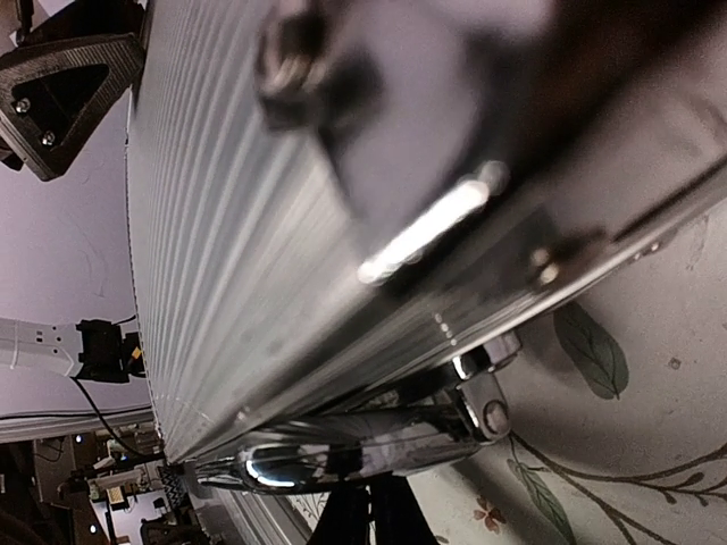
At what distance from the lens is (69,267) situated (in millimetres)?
591

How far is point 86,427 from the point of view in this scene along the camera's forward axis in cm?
65.2

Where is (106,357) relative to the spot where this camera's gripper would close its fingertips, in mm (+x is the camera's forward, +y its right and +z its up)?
(359, -366, -70)

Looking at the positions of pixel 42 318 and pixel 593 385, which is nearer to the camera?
pixel 593 385

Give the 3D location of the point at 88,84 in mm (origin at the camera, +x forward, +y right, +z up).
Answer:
(128, -123, 83)

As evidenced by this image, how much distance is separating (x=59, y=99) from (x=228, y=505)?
38.5 centimetres

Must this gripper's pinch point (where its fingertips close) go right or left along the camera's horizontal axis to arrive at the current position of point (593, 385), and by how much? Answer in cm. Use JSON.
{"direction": "right", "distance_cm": 4.2}

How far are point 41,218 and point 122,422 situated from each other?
47.0 cm

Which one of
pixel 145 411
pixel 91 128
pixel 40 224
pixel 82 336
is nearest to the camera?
pixel 91 128

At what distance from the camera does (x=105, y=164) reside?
0.592 meters

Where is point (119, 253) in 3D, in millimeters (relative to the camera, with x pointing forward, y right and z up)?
(650, -478, 32)

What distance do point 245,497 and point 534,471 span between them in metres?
0.294

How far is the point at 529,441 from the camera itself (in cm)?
7.5

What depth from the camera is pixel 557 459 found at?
7.0 cm

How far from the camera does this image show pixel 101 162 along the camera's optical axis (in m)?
0.587

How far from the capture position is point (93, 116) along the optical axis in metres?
0.132

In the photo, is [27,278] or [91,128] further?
[27,278]

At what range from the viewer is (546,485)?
71 mm

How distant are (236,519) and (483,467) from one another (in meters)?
0.344

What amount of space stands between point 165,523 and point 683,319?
2490mm

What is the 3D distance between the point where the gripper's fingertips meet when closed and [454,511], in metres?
0.030

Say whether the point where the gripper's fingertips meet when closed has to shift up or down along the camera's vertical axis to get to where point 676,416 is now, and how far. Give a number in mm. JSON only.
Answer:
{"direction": "up", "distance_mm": 27}

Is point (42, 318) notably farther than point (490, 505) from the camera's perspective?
Yes

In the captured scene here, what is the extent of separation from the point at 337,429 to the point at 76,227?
0.756m

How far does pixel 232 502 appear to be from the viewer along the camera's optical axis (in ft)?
1.029

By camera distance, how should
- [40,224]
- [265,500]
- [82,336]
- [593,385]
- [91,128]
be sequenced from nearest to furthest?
[593,385]
[91,128]
[265,500]
[82,336]
[40,224]

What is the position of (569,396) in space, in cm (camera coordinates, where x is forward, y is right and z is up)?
(6.8, 4.1, -2.5)
